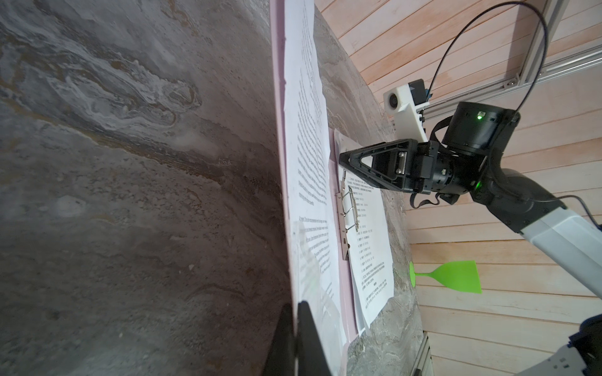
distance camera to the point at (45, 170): 10 centimeters
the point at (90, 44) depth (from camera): 12 centimeters
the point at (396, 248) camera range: 58 centimeters
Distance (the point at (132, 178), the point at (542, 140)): 98 centimeters
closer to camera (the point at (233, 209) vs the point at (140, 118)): the point at (140, 118)
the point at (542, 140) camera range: 63 centimeters
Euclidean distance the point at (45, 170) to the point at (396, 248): 64 centimeters
